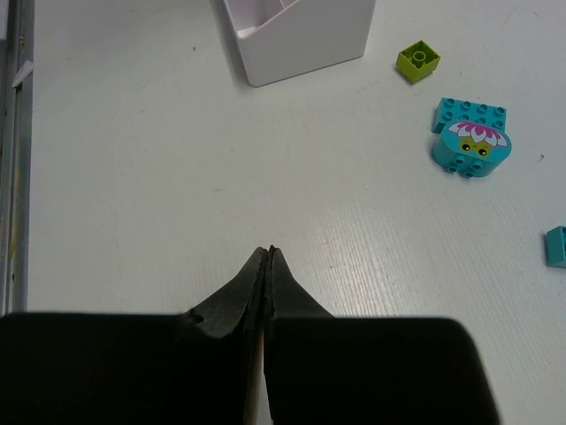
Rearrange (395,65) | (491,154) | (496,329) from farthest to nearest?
(395,65) → (491,154) → (496,329)

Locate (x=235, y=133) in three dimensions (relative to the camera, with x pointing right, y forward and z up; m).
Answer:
(-0.053, 0.382, 0.093)

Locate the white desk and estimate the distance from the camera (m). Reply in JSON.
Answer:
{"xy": [133, 177], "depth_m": 0.372}

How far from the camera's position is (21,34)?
1.543 ft

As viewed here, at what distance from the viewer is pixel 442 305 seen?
0.998 feet

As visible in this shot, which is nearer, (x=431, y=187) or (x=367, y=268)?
(x=367, y=268)

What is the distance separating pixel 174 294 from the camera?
324 millimetres

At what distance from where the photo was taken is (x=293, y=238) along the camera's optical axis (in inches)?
13.20

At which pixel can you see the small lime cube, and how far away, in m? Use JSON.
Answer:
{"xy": [418, 62], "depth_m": 0.373}

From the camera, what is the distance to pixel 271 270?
0.115 meters

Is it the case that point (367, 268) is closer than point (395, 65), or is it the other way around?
point (367, 268)

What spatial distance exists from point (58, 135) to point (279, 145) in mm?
261

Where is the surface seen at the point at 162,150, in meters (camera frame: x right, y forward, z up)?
(-0.134, 0.382, 0.075)

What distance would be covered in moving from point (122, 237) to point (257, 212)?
0.457 ft

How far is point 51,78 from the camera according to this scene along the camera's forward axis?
0.431 m

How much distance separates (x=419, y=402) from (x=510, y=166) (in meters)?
0.390

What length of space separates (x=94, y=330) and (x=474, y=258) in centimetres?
34.4

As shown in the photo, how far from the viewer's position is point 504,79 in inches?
15.01

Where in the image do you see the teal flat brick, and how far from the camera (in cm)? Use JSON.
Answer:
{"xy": [470, 115], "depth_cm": 34.5}

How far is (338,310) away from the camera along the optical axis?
30.9 cm
